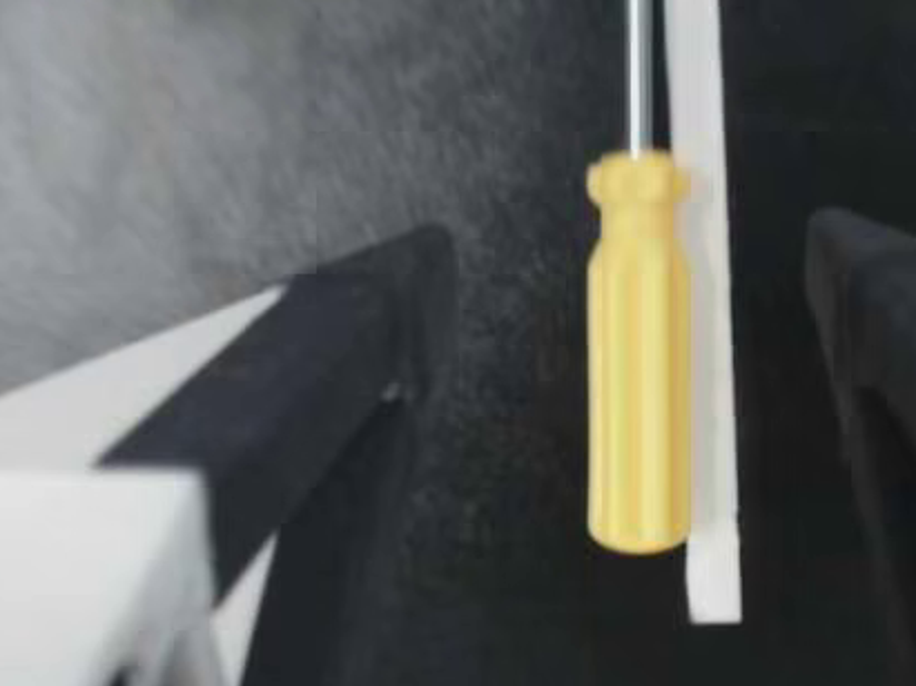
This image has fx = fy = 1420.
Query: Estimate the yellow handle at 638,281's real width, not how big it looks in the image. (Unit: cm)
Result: Approx. 1.7 cm
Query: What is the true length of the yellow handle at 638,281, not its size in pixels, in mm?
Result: Approx. 68 mm
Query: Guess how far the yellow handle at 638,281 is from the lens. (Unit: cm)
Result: Approx. 24.4 cm
